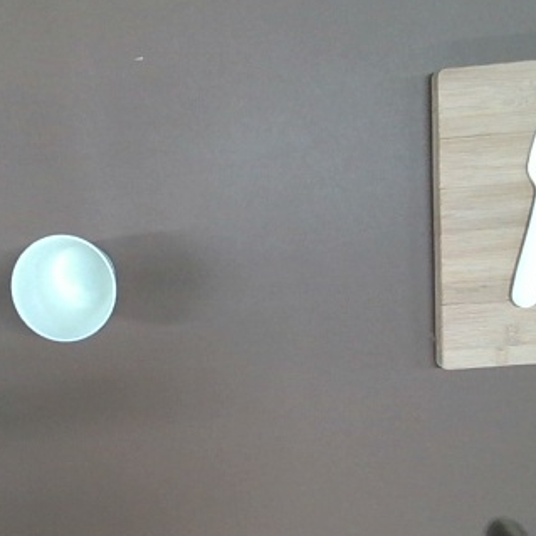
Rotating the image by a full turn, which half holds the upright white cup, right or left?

Left.

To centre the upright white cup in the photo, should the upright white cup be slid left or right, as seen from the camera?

Right.

